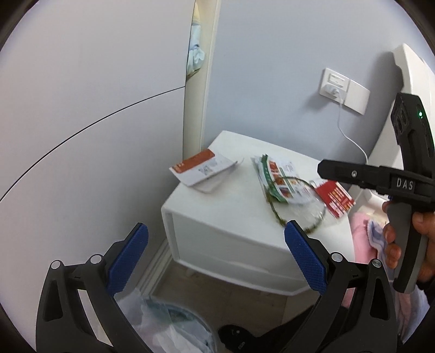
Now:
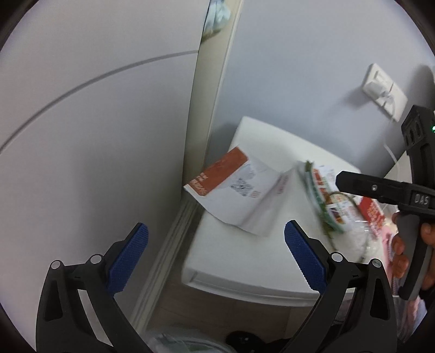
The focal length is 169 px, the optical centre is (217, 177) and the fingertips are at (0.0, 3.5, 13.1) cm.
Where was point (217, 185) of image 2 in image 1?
[190, 168]
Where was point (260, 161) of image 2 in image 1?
[224, 157]
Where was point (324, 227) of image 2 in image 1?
[269, 198]
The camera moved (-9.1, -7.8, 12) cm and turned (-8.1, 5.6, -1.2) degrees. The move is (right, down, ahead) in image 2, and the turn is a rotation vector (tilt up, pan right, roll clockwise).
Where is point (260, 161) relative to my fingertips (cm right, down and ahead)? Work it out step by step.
Same point in image 1: (224, 157)
Lens distortion: small
With the camera's turn undone = (224, 157) rotated by (8.1, -5.6, 1.2) degrees = (208, 132)
Shift in x = 208 - 260 = -52 px
Pixels from centre = 208 - 217 = -9 px
Depth = (focal length × move right - pixels from centre × move ahead) / shift = (169 × (-9.1) - (-9) × 12) / (-52) = (-1537.9 - (-108)) / (-52) = -1429.9 / (-52) = 27.5 cm
Right of the camera ≈ 7.3 cm
Down from the camera ≈ -2.6 cm
From the fingertips = (right, down, depth) - fingertips = (7.3, -2.6, 27.5) - (0.0, 3.5, 13.1) = (7.3, -6.1, 14.4) cm
Between the fingers? no
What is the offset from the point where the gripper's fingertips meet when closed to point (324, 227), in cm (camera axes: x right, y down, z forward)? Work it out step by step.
Same point in image 1: (269, 198)
Lens distortion: too large to triangulate
Depth by eye ≈ 20.6 cm
Right of the camera ≈ 16.0 cm
Down from the camera ≈ 7.5 cm
From the fingertips = (right, down, depth) - fingertips = (16.0, 7.5, 20.6) - (0.0, 3.5, 13.1) = (16.0, 4.0, 7.5) cm
Between the fingers? no
